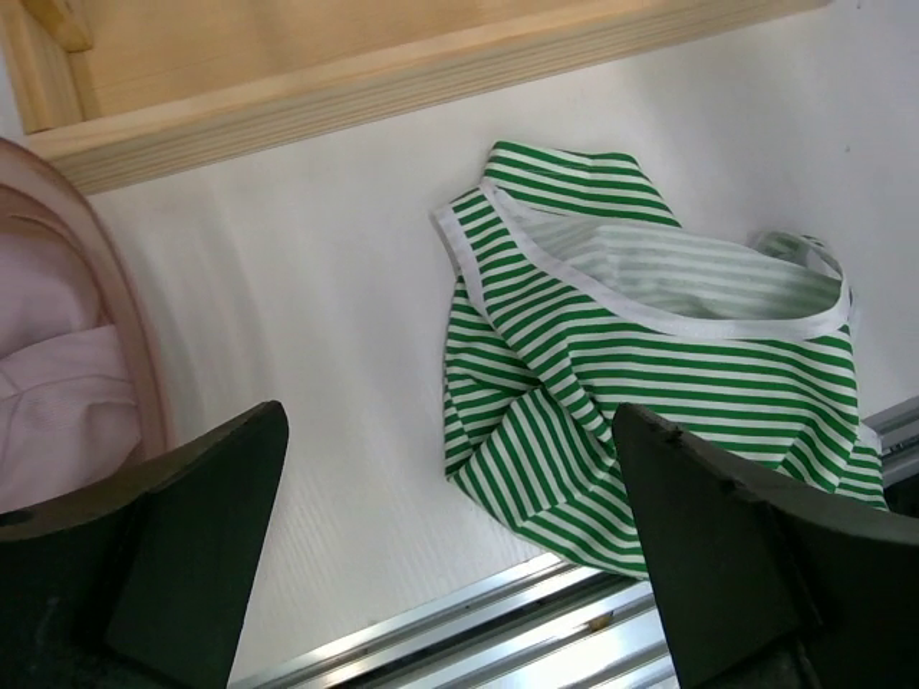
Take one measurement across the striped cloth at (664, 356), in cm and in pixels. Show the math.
Real span ≈ 23.1 cm
Edges: (445, 363), (850, 351)
Span in the image = √((850 − 445)² + (363 − 351)²) = 405 px
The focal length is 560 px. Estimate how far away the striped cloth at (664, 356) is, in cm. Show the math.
Depth = focal length × real span / span in the image = 560 × 23.1 / 405 = 31.9 cm
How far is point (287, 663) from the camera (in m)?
0.335
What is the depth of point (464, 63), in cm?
35.8
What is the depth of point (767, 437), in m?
0.326
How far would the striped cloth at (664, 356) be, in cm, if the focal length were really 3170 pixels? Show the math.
Depth = focal length × real span / span in the image = 3170 × 23.1 / 405 = 180.8 cm
